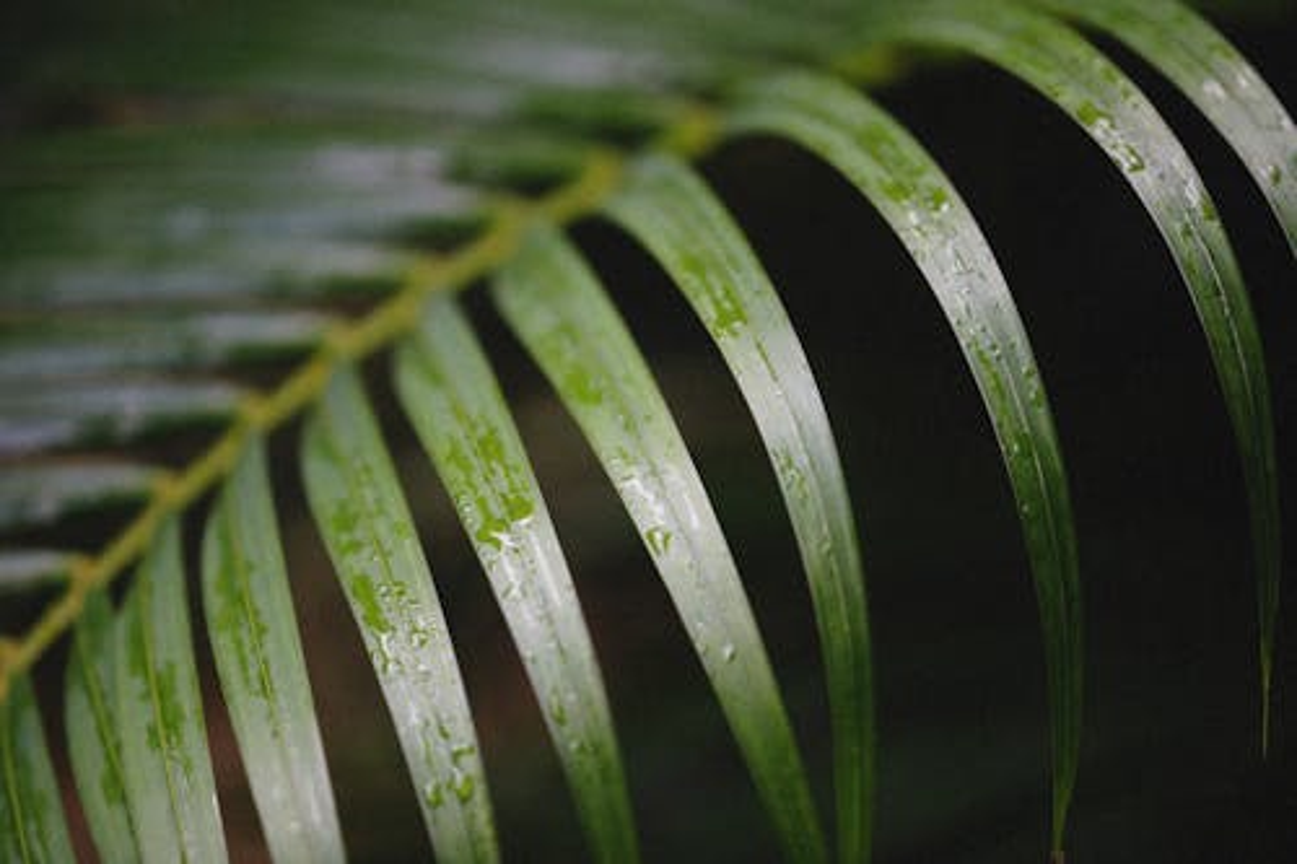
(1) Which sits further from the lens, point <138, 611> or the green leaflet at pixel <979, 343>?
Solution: point <138, 611>
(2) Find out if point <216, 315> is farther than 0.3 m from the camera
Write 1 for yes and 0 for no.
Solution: 1
